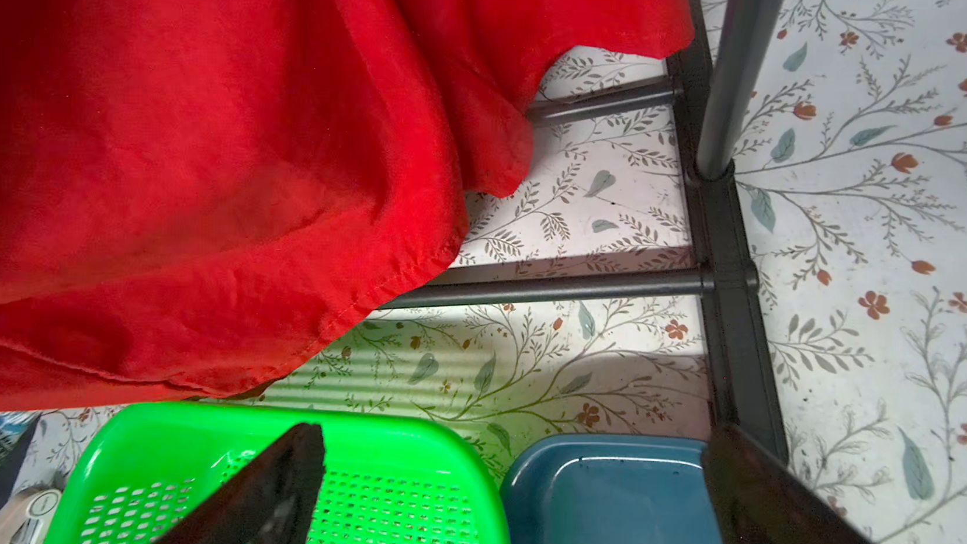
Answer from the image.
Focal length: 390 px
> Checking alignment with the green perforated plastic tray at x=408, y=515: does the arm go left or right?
Going by the photo, left.
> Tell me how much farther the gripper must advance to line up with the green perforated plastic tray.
About 121 mm.
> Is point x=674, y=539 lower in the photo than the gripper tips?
Yes.
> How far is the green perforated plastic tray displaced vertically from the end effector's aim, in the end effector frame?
Offset is 249 mm down.
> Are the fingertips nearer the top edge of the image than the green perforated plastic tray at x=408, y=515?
Yes.
